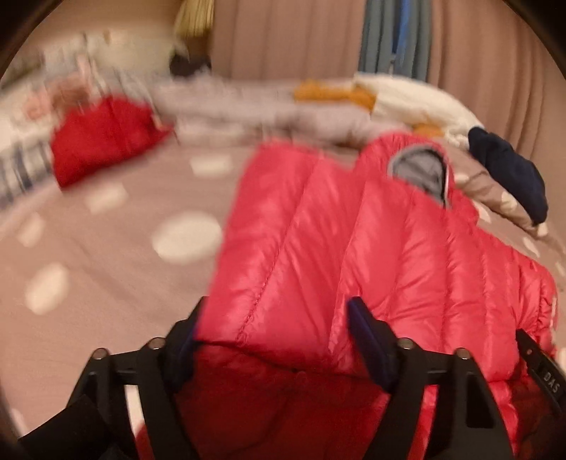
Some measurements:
### how far the spot at (152,77) from the spot at (392,203)
In cm, please. Round it.
109 cm

### If you measured from the camera, would the spot at (256,340) or the spot at (152,77) be closer?
the spot at (256,340)

### Let me know whether the spot at (201,318) is farther from the camera than 14 cm.
nope

### Checking: how far is the spot at (392,203) from my camera right now in cm? Round it.
16 cm

### distance from camera to the spot at (329,303) in cm? Round it.
11 cm

